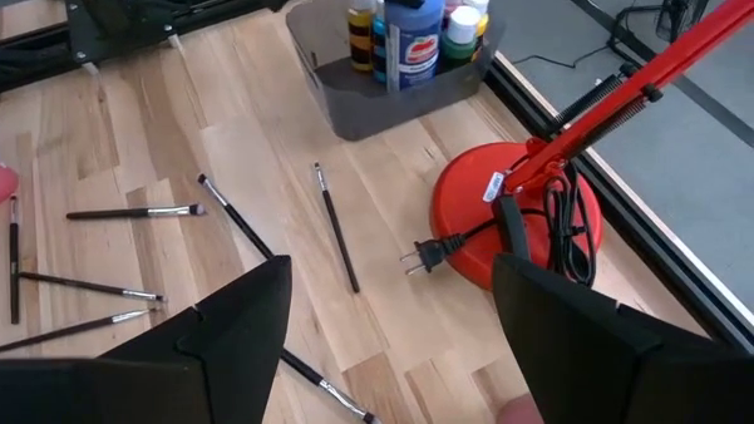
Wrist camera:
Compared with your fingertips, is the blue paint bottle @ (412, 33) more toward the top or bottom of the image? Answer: top
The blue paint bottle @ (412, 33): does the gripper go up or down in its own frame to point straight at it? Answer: up
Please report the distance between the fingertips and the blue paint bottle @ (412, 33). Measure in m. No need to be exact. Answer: 0.30
